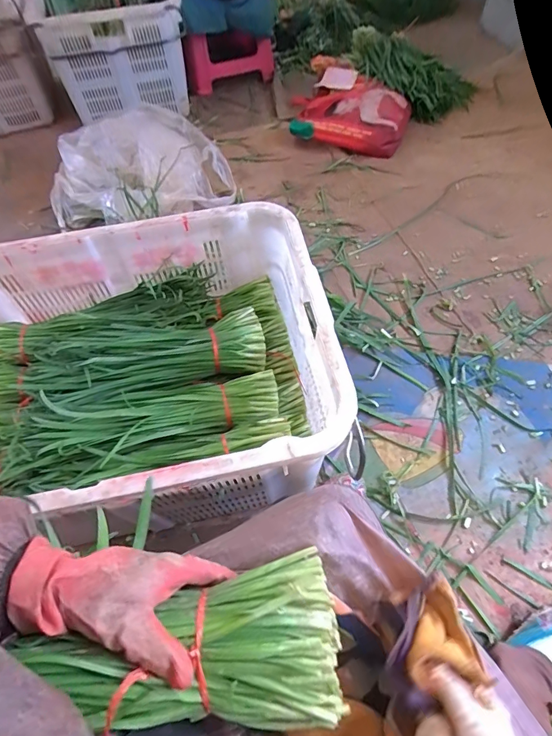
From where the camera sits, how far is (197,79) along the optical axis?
161.6 centimetres

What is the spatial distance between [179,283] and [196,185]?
1.866 feet

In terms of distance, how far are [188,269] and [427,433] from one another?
597 millimetres

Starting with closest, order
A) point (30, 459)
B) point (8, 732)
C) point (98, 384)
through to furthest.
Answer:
point (8, 732)
point (30, 459)
point (98, 384)

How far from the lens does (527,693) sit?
532mm

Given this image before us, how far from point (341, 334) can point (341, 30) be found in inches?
65.46

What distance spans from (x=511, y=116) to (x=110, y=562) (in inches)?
76.10

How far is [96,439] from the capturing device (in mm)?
639

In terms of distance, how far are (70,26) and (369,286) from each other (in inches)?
49.51

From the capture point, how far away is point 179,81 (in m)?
1.573

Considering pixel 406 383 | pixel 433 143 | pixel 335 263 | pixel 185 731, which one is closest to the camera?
pixel 185 731

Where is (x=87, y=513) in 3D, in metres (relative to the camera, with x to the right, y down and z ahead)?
(-0.264, 0.203, 0.588)

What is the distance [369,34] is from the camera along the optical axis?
62.90 inches

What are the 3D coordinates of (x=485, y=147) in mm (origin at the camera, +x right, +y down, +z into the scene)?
(727, -762, 1454)

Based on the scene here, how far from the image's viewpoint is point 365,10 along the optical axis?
6.001 feet

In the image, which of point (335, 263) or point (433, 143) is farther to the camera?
point (433, 143)

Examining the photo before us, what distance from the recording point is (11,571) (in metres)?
0.289

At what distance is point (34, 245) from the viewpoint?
0.759m

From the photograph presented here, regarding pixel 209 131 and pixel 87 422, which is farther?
pixel 209 131

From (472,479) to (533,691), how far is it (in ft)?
1.189

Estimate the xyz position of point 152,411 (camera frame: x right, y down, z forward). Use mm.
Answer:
(-192, 68, 652)

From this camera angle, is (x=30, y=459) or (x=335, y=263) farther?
(x=335, y=263)

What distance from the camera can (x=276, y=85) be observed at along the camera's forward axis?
1635mm
